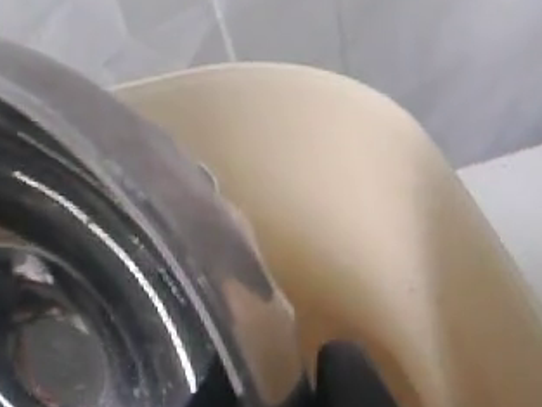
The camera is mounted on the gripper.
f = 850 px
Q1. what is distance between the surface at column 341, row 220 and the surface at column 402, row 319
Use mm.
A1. Around 32 millimeters.

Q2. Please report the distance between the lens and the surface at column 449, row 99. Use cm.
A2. Around 44.2 centimeters.

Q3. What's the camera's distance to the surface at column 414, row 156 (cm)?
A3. Around 20.3 centimeters.

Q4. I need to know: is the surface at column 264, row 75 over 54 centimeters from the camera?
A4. No.

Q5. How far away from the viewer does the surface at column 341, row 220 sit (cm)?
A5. Around 23.3 centimeters.

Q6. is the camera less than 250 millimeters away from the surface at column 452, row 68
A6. No.

